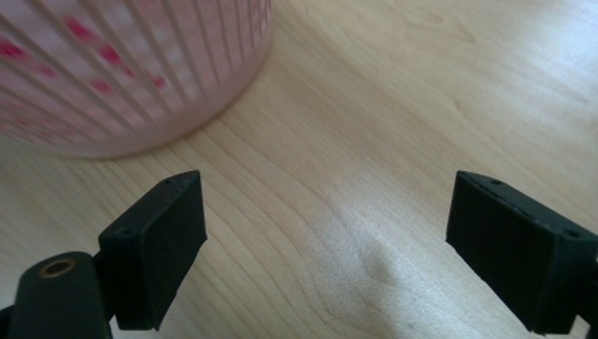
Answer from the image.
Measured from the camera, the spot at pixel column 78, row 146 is 6.0 inches away.
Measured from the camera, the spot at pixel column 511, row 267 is 2.9 inches away.
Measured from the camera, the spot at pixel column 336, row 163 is 6.5 inches away.
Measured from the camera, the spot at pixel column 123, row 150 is 6.3 inches away.
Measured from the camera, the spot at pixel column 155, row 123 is 6.0 inches away.
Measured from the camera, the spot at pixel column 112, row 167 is 6.6 inches away.
